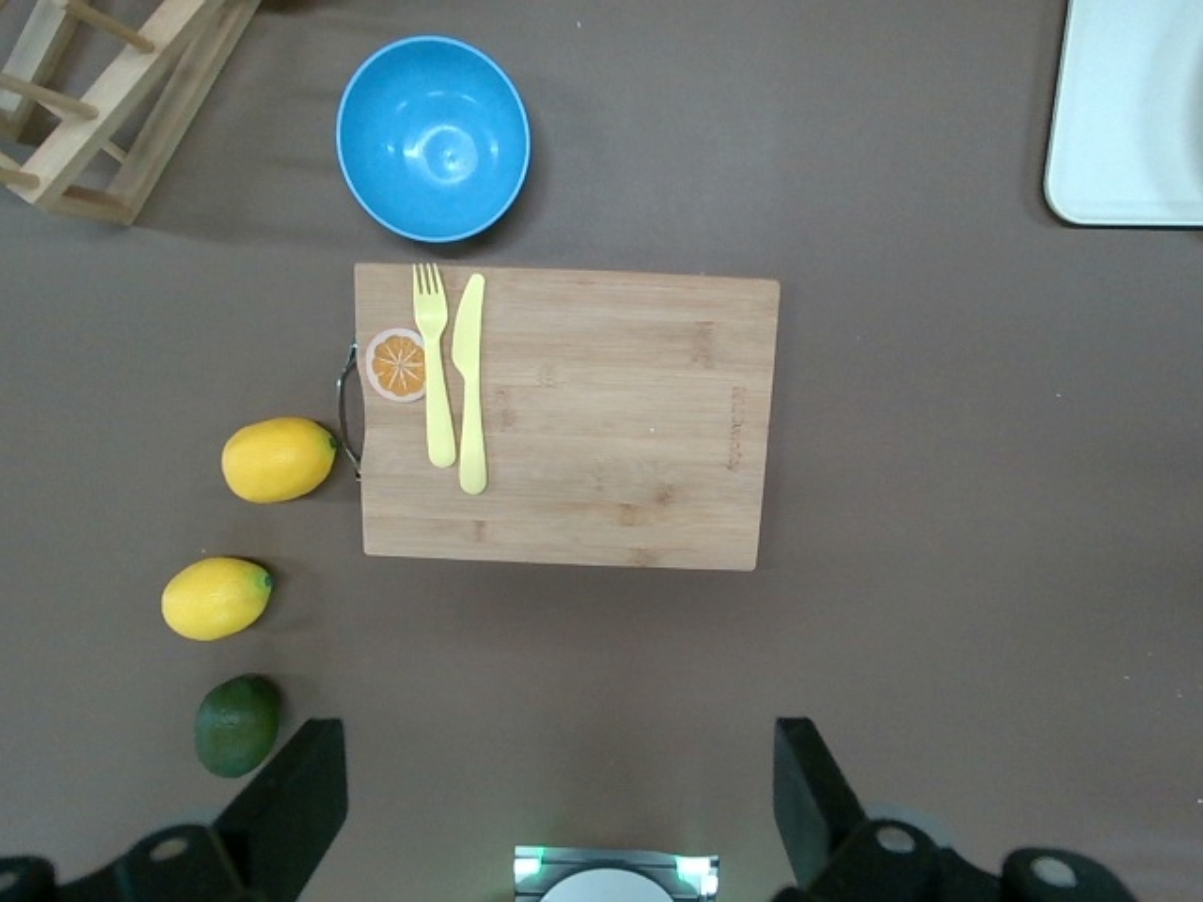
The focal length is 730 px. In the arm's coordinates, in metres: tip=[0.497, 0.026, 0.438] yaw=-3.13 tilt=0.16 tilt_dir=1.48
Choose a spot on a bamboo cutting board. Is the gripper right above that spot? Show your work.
Bamboo cutting board: at (628, 380)
Going straight down, the gripper lands at: (603, 405)
Gap right in the image ≈ 0.021 m
Gap up in the image ≈ 0.019 m
Image right, in the arm's axes = (cos(yaw), sin(yaw)) = (cos(-3.13), sin(-3.13)) = (-1.000, -0.012)
Image up, in the arm's axes = (-sin(yaw), cos(yaw)) = (0.012, -1.000)
Move = gap right × image right + gap up × image up = 0.021 × (-1.000, -0.012) + 0.019 × (0.012, -1.000) = (-0.021, -0.019) m
Target = tip + move = (0.497, 0.026) + (-0.021, -0.019) = (0.476, 0.007) m
Length of the move = √((-0.021)² + (-0.019)²) = 0.028 m
Lined up (within 0.02 m)? 0.028 ≥ 0.02, so no
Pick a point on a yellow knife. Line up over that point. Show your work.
Yellow knife: at (465, 342)
Going straight down, the gripper lands at: (603, 405)
Gap right in the image ≈ -0.106 m
Gap up in the image ≈ 0.051 m
Image right, in the arm's axes = (cos(yaw), sin(yaw)) = (cos(-3.13), sin(-3.13)) = (-1.000, -0.012)
Image up, in the arm's axes = (-sin(yaw), cos(yaw)) = (0.012, -1.000)
Move = gap right × image right + gap up × image up = -0.106 × (-1.000, -0.012) + 0.051 × (0.012, -1.000) = (0.107, -0.050) m
Target = tip + move = (0.497, 0.026) + (0.107, -0.050) = (0.604, -0.024) m
Length of the move = √(0.107² + (-0.050)²) = 0.118 m
Already lined up (within 0.02 m)? 0.118 ≥ 0.02, so no
